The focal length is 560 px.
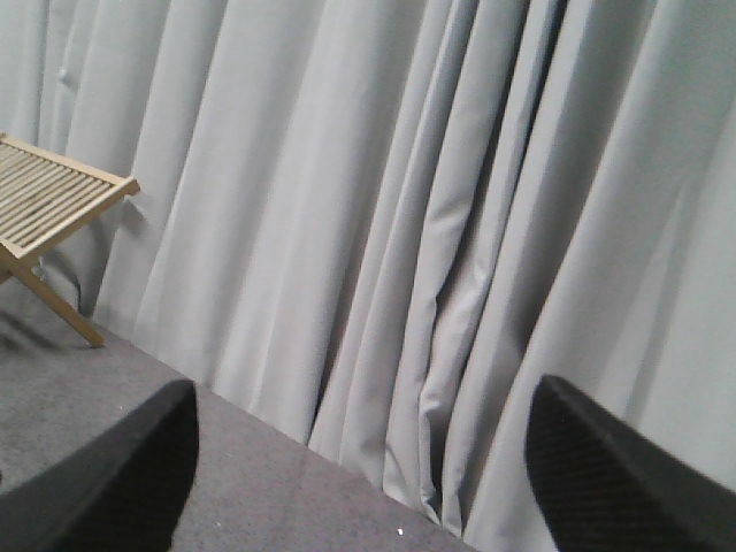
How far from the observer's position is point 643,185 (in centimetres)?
55.9

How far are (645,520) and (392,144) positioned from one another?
62.9cm

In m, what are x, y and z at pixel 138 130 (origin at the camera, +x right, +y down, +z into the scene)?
(-0.414, -0.236, 1.005)

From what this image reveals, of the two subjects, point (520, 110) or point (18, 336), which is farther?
point (18, 336)

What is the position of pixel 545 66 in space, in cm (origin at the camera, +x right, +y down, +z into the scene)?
(18.6, -21.1, 60.6)

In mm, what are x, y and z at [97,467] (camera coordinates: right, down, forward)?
(-38, 28, 79)

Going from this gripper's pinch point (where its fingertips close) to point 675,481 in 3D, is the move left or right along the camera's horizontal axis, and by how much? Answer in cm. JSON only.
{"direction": "right", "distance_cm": 4.0}

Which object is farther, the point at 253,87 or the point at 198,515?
the point at 253,87

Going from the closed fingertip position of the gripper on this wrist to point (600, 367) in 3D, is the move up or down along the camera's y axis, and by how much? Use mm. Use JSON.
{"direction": "down", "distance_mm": 77}

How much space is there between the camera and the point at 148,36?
960 millimetres

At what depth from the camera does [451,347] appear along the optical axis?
0.62 m

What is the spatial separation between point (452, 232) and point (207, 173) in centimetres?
40.6

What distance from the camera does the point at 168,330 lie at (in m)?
0.90

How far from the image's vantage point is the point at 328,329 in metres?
0.76

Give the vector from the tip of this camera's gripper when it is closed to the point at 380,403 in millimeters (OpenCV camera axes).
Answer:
(9, 143, 588)

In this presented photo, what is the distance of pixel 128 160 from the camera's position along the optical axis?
1012mm

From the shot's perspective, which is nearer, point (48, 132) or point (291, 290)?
point (291, 290)

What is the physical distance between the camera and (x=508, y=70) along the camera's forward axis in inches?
25.18

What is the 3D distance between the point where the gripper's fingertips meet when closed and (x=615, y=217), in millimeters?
511

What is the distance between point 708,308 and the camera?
1.814 ft

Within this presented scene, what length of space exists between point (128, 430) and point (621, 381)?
588mm

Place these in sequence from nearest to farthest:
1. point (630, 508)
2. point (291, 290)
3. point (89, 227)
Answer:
1. point (630, 508)
2. point (291, 290)
3. point (89, 227)

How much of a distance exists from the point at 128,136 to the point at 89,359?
400mm

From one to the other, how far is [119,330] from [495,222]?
0.69 m

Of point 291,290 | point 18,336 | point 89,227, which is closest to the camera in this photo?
point 291,290

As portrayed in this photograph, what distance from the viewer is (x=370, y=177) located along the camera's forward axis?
2.456 feet

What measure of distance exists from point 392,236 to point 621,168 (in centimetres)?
25.4
